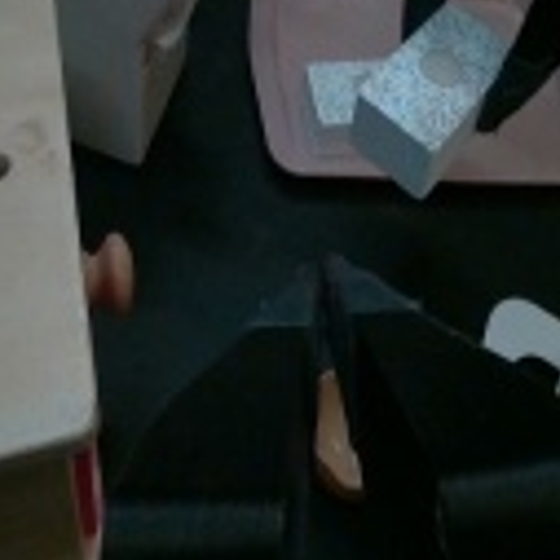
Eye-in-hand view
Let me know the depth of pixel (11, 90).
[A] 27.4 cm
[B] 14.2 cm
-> [A] 27.4 cm
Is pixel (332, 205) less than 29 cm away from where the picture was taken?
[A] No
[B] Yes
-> [A] No
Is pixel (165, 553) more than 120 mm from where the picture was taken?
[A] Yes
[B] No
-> [B] No
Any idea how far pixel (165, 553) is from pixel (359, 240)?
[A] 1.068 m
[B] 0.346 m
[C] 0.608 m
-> [B] 0.346 m
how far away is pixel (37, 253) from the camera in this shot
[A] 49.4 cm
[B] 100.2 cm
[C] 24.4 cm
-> [C] 24.4 cm
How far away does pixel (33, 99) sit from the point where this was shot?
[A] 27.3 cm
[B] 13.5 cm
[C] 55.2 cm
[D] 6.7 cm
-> [A] 27.3 cm
